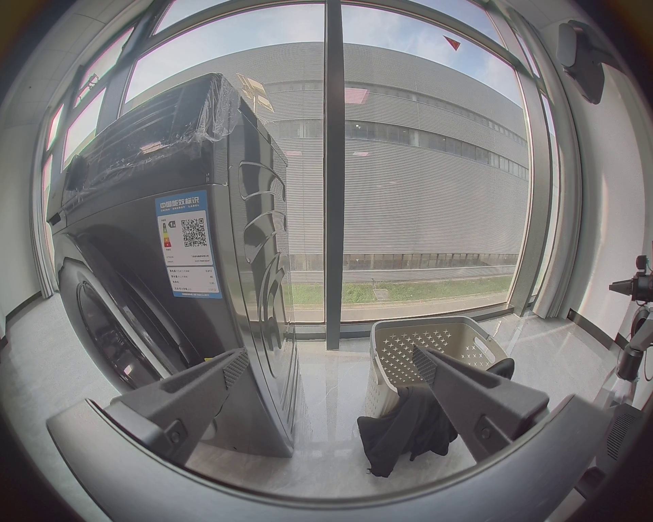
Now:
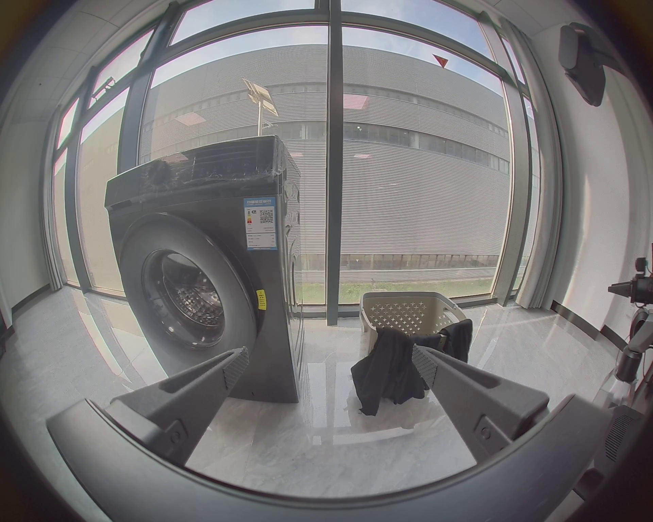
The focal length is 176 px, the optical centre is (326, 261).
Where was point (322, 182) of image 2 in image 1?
[319, 180]
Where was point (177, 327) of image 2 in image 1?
[133, 373]
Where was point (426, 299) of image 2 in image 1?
[452, 327]
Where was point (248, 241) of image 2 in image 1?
[172, 280]
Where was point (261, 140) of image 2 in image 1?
[191, 84]
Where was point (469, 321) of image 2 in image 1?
[511, 361]
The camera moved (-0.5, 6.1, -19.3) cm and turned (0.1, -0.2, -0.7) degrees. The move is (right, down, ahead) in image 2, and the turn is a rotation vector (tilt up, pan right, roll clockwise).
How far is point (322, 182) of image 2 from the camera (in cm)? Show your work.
Same point in image 1: (319, 180)
Lens distortion: small
With the camera's turn undone = (319, 180) rotated by (-0.1, 0.2, 0.7) degrees = (321, 180)
Disparity in y = 180 - 182 = -2 px, too small to triangulate
Depth by eye ≈ 90.2 cm
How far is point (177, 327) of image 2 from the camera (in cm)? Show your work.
Same point in image 1: (133, 373)
Lens distortion: too large to triangulate
Depth by eye ≈ 43.8 cm
